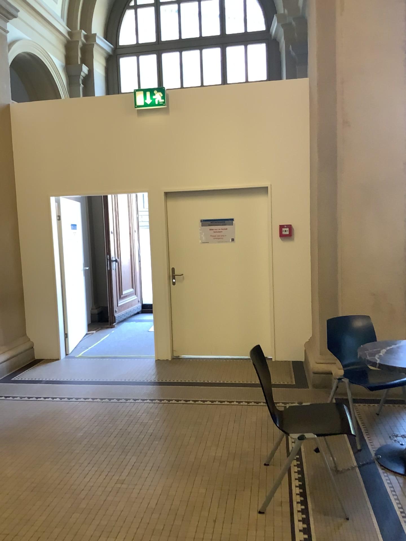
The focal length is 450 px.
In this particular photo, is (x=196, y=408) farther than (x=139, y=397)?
No

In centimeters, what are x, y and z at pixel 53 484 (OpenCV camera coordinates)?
(-92, 135, 278)

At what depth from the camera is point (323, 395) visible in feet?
13.1

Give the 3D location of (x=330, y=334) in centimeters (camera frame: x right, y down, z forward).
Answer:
(112, 61, 396)

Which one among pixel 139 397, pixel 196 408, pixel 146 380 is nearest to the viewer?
pixel 196 408

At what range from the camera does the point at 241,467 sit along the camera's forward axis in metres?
2.91

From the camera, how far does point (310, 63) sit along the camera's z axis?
13.9 ft

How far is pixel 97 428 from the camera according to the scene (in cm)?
354

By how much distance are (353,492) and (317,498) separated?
0.22m

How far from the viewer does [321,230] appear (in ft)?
13.9

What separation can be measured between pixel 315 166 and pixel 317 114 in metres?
0.48

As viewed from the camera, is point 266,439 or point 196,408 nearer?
point 266,439

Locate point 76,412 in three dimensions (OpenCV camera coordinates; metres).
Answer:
(-1.08, 1.27, 3.87)

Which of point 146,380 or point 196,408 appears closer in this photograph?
point 196,408

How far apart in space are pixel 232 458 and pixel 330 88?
3196mm

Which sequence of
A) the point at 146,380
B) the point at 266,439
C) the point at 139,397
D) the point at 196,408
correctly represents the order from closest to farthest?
the point at 266,439 → the point at 196,408 → the point at 139,397 → the point at 146,380

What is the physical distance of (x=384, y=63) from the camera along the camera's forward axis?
3822 mm

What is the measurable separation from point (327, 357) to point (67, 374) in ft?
8.87

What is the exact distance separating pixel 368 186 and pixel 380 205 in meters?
0.20

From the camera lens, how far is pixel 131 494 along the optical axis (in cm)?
265

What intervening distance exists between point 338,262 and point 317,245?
0.26 m

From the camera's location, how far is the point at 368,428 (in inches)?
131

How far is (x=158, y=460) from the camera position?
3025 mm
